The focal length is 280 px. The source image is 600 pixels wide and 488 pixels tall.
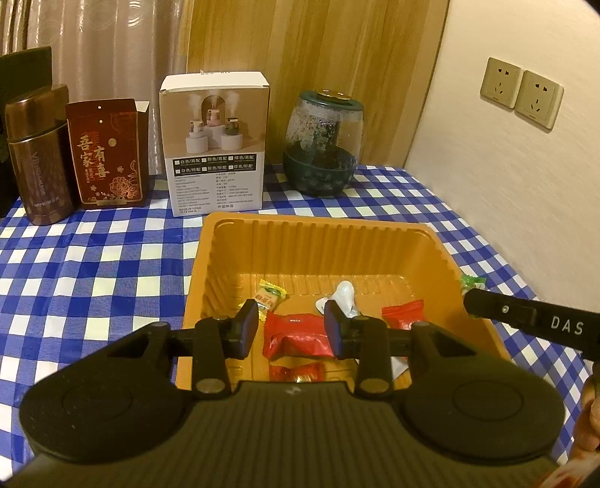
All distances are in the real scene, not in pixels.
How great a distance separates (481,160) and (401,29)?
0.307 m

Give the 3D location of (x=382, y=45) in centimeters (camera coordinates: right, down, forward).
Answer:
(17.5, -37.3, 43.2)

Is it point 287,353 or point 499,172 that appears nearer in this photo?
point 287,353

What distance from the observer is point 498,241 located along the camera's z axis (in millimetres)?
428

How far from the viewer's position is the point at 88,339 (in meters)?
0.206

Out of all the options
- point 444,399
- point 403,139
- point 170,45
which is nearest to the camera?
point 444,399

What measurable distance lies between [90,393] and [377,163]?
2.165 feet

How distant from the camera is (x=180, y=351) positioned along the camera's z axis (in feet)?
0.291

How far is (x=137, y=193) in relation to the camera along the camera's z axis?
1.195ft

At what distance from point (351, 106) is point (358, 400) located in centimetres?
42.0

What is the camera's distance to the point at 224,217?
28.4 cm

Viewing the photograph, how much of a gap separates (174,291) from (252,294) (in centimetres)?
8.6

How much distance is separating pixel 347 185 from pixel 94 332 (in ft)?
1.542

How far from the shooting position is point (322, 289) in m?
0.313

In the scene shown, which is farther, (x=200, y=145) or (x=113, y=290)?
(x=200, y=145)

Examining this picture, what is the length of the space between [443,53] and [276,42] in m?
0.384

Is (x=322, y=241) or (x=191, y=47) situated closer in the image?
(x=322, y=241)

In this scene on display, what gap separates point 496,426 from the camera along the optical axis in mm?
37

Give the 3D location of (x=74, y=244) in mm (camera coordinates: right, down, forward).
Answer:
(-292, 10, 290)

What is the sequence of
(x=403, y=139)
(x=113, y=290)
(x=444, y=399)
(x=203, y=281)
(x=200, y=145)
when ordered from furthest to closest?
(x=403, y=139)
(x=200, y=145)
(x=113, y=290)
(x=203, y=281)
(x=444, y=399)

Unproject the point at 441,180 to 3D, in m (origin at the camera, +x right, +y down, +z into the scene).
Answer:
(0.329, -0.126, 0.551)

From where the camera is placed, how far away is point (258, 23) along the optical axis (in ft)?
1.144

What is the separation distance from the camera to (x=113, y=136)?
299 mm
